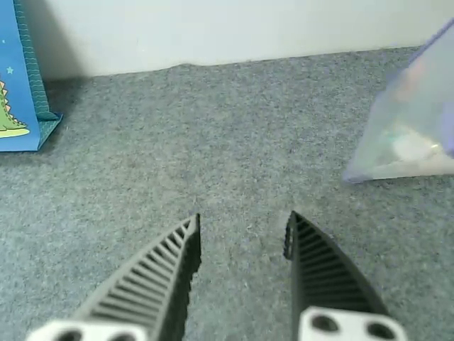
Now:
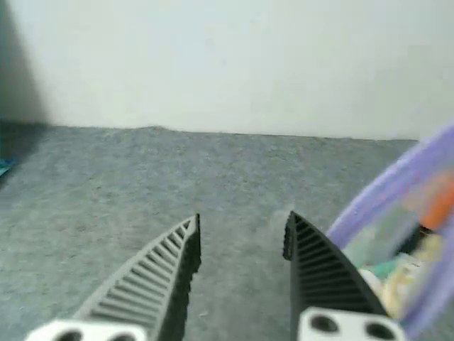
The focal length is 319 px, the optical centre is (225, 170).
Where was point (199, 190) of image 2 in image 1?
[234, 120]
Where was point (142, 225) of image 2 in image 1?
[185, 157]
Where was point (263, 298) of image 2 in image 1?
[303, 209]
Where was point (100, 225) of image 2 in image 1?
[148, 161]
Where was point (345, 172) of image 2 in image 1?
[382, 85]
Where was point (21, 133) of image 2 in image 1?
[64, 88]
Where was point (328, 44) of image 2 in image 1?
out of view
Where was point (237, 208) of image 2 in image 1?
[272, 133]
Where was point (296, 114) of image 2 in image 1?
[325, 29]
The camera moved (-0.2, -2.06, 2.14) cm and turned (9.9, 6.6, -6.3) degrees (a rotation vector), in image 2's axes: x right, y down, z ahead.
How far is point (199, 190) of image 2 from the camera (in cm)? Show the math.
Match in image 1: (234, 120)
Lens distortion: small
Without the rotation = (234, 120) rotated by (-9.9, -6.6, 6.3) degrees = (200, 175)
Parallax in y = 175 − 190 = -15 px
Pixels from centre = 175 − 170 = 5 px
Depth = (focal length × move down − pixels from centre × move ahead) / parallax = (319 × (-2.06) − 5 × 2.14) / (-15) = (-657.14 − 10.7) / (-15) = -667.84 / (-15) = 44.5 cm
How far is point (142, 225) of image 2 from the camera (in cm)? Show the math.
Match in image 1: (185, 157)
Lens distortion: small
Without the rotation = (185, 157) rotated by (-9.9, -6.6, 6.3) degrees = (145, 206)
Parallax in y = 206 − 225 = -19 px
Pixels from centre = 206 − 170 = 36 px
Depth = (focal length × move down − pixels from centre × move ahead) / parallax = (319 × (-2.06) − 36 × 2.14) / (-19) = (-657.14 − 77.04) / (-19) = -734.18 / (-19) = 38.6 cm
